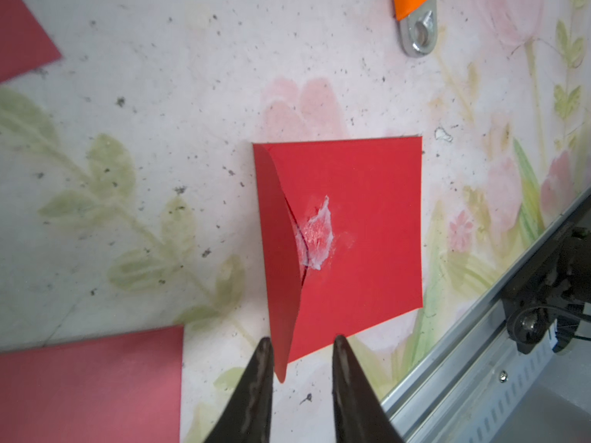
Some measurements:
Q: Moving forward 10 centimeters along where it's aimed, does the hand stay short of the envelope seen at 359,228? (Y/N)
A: N
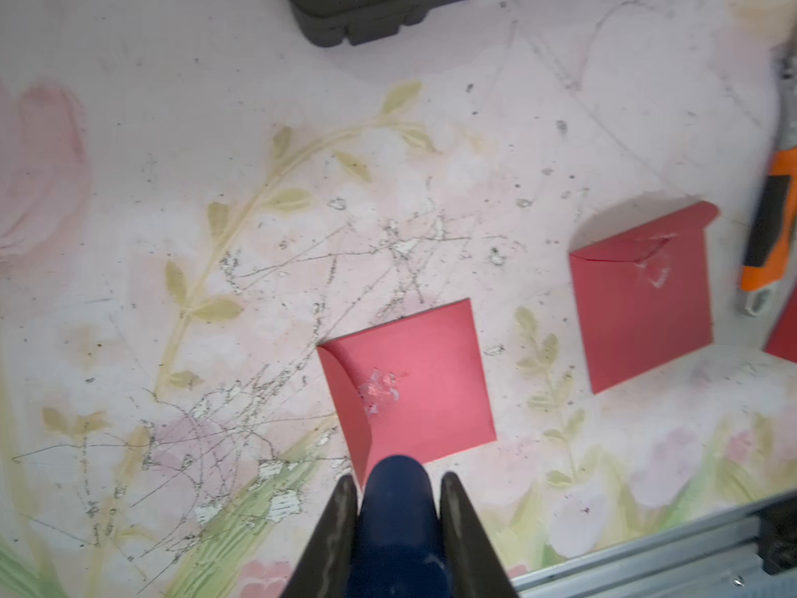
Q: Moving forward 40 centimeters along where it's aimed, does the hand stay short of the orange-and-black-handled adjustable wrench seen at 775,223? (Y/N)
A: N
